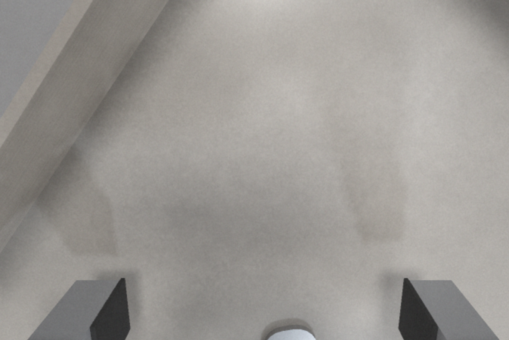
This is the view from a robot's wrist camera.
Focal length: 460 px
> Suppose you drive the end effector forward by 40mm. Would you still come up short of pixel 379,160? Write 1 for yes and 0 for no.
0
> How big is the sideways gap from the hand to pixel 238,301, and which way (mm)? No need to be exact. Tell me briefly.
Close to 10mm to the left.
> Compared with the jaws, is pixel 329,165 on the left or the right? Tell me briefly.
I'm going with right.
> how far in front of the tool tip is pixel 329,165, along the approach
I need it in mm. No need to be exact. Tell me briefly.
Still 23mm.
> am I lined up on pixel 379,160 to within 30mm
Write 1 for yes and 0 for no.
0
> Is moving up or moving down in the wrist cam view what aims the gripper at pixel 329,165? Tell me briefly.
Go up.
